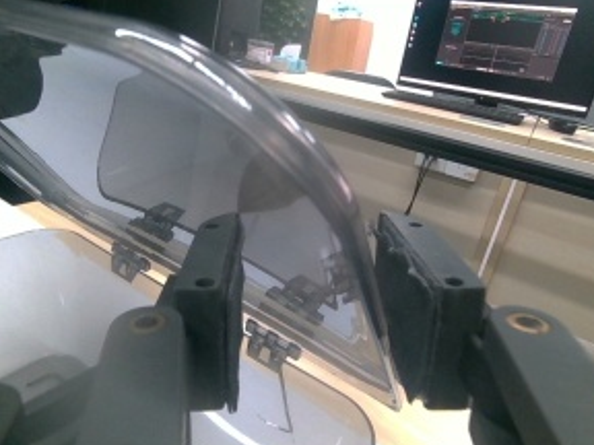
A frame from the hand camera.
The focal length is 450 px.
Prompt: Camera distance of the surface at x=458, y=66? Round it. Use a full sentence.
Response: The surface at x=458, y=66 lies at roughly 154cm from the camera.

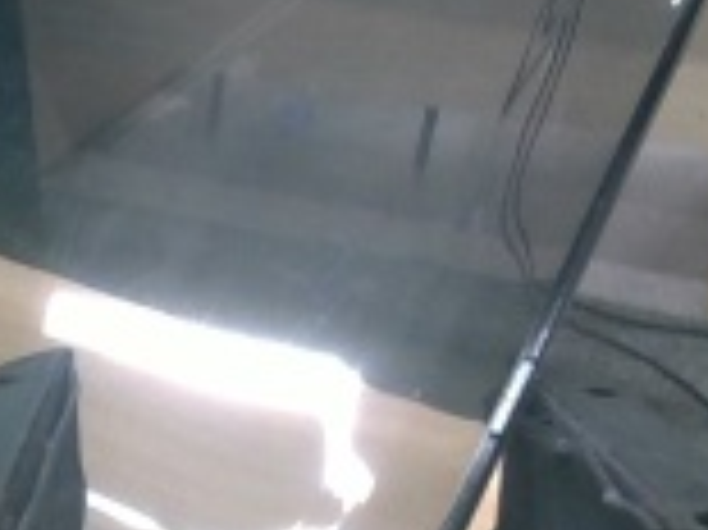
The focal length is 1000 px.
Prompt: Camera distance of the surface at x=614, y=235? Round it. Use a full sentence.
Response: The surface at x=614, y=235 lies at roughly 160cm from the camera.

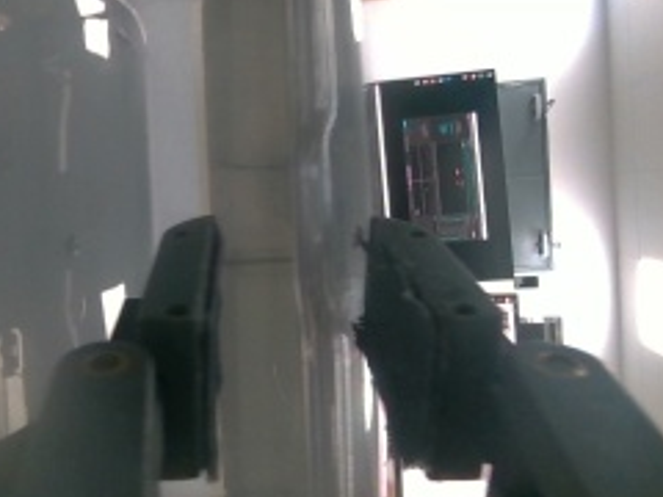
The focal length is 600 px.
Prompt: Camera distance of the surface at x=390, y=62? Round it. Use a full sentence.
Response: The surface at x=390, y=62 lies at roughly 390cm from the camera.

